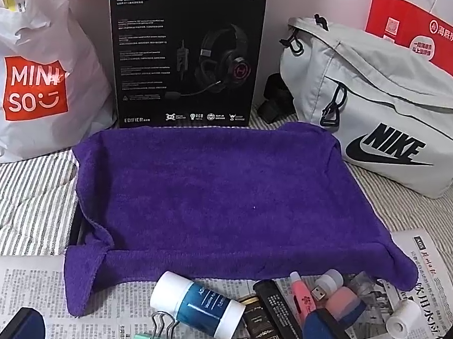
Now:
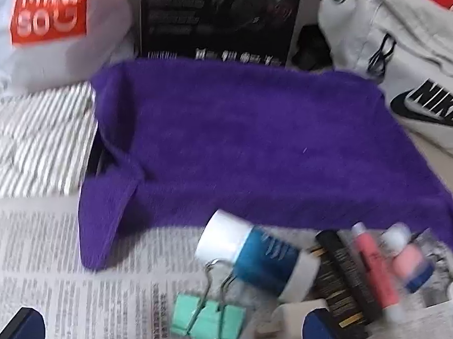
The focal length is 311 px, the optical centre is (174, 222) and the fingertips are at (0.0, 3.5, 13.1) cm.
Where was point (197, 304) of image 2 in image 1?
out of view
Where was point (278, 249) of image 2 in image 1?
[211, 300]
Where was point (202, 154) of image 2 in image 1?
[164, 218]
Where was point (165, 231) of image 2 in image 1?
[130, 285]
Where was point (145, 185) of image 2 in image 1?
[112, 252]
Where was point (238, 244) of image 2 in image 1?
[180, 298]
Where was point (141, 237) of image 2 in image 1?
[112, 291]
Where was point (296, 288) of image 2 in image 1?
[225, 331]
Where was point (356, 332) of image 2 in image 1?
out of view
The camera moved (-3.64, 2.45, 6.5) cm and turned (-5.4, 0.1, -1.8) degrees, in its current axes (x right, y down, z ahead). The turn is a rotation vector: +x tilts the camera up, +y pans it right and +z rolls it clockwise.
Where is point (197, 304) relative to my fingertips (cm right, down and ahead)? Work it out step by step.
Same point in image 1: out of view, so can't triangulate
Depth by eye ≈ 17.6 cm
Right of the camera ≈ 1.4 cm
Down from the camera ≈ 4.8 cm
Offset = (right, down, depth) − fingertips = (1.4, 4.8, 17.6) − (0.0, 3.5, 13.1) = (1.4, 1.3, 4.5) cm
If I closed now, would that point be between the fingertips? no
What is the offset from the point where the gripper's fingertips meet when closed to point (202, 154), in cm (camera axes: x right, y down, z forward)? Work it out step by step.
Same point in image 1: (164, 218)
Lens distortion: small
Without the rotation = (164, 218) rotated by (5.4, -0.1, 1.8) degrees = (164, 188)
Shift in x = 164 − 202 = -38 px
Pixels from centre = 164 − 174 = -10 px
Depth = (focal length × move right − pixels from centre × move ahead) / shift = (311 × (-3.64) − (-10) × 6.5) / (-38) = (-1132.04 − (-65)) / (-38) = -1067.04 / (-38) = 28.1 cm
Right of the camera = (x − centre x) × depth / focal length = (202 − 174) × 28.1 / 311 = 2.5 cm
Down from the camera = (y − centre y) × depth / focal length = (154 − 222) × 28.1 / 311 = -6.1 cm
Offset = (right, down, depth) − fingertips = (2.5, -6.1, 28.1) − (0.0, 3.5, 13.1) = (2.5, -9.6, 15.0) cm
If I closed now, would that point be between the fingertips? no
